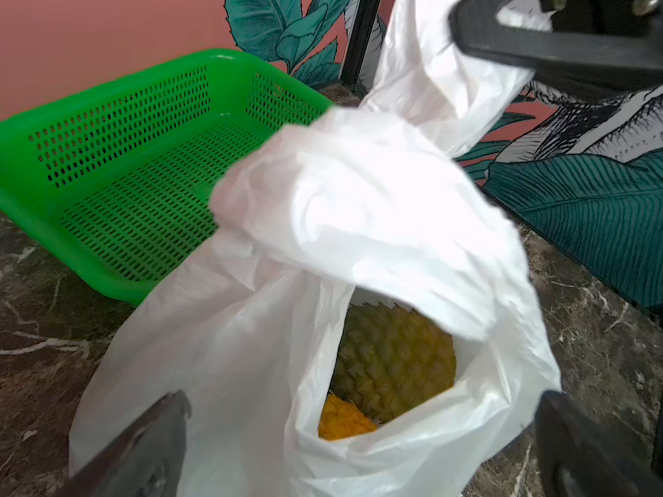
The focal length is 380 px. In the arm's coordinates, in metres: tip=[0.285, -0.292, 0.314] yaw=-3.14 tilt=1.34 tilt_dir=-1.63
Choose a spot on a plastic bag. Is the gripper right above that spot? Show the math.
Plastic bag: at (351, 206)
Where the gripper would land: (305, 495)
Error right in the picture ≈ -0.014 m (as if seen from straight overhead; perspective puts the point's pixel right of the landing spot)
Error up in the picture ≈ 0.011 m
Picture right, in the arm's axes = (cos(yaw), sin(yaw)) = (cos(-3.14), sin(-3.14)) = (-1.000, -0.002)
Picture up, in the arm's axes = (-sin(yaw), cos(yaw)) = (0.002, -1.000)
Move = error right × picture right + error up × picture up = -0.014 × (-1.000, -0.002) + 0.011 × (0.002, -1.000) = (0.014, -0.011) m
New position = tip + move = (0.285, -0.292) + (0.014, -0.011) = (0.299, -0.303) m
Length of the move = √(0.014² + (-0.011)²) = 0.018 m
Lined up (within 0.02 m)? 0.018 < 0.02, so yes
